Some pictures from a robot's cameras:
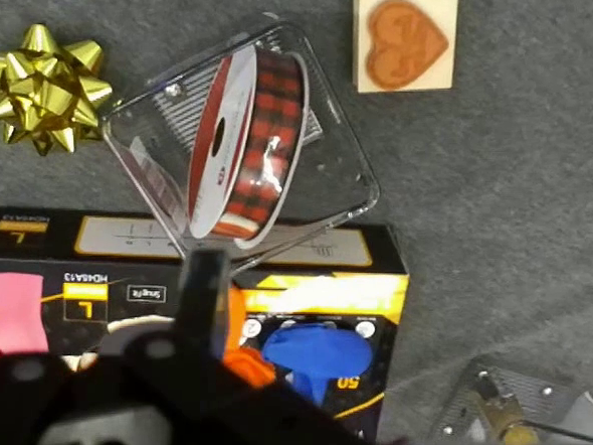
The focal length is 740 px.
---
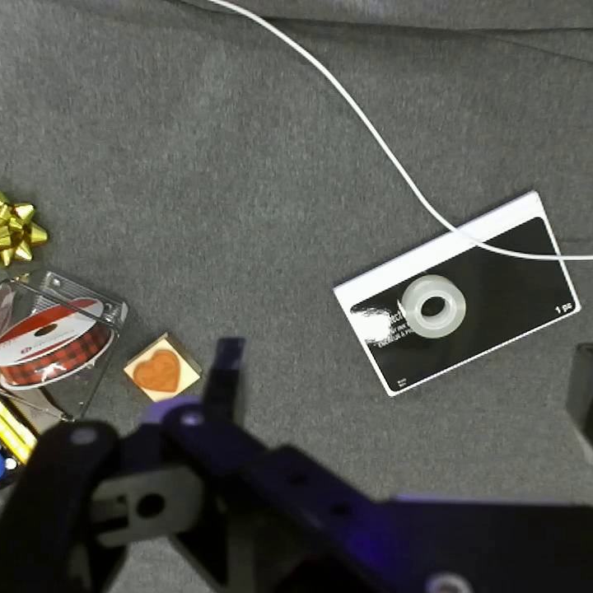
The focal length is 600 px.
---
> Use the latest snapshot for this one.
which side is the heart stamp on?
Left.
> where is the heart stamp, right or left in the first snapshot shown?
Right.
